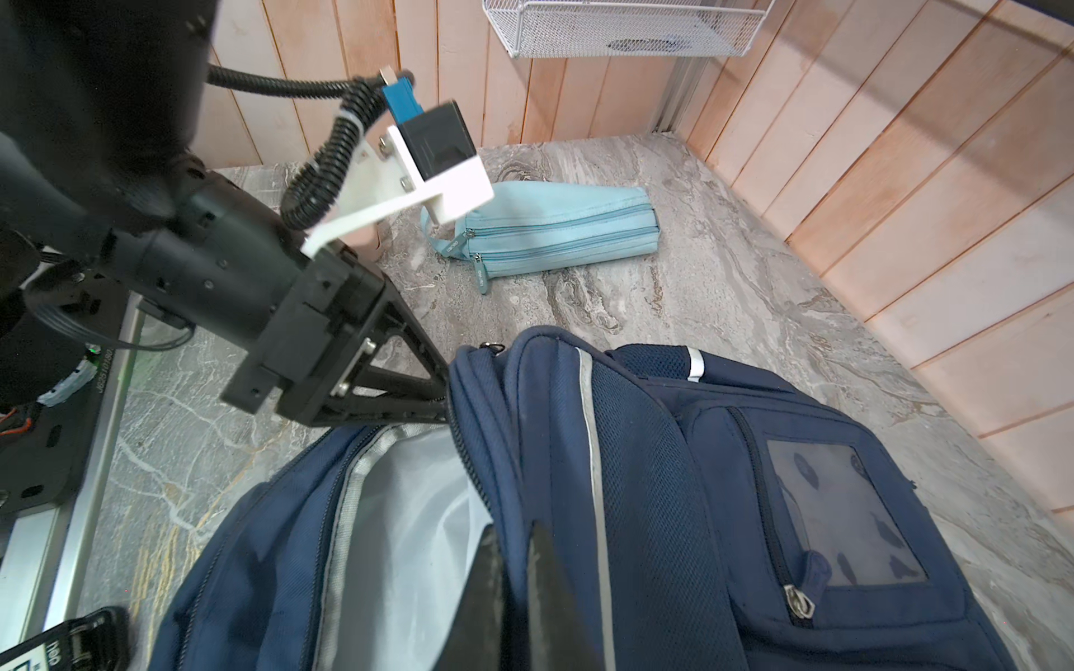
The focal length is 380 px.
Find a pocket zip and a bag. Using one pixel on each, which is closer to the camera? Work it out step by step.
Pocket zip: at (800, 604), depth ≈ 20.9 cm
Bag: at (546, 227), depth ≈ 39.2 cm
Depths: 20.9 < 39.2
Closer: pocket zip
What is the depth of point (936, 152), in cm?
38.1
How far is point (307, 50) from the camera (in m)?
0.459
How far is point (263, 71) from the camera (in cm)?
45.9
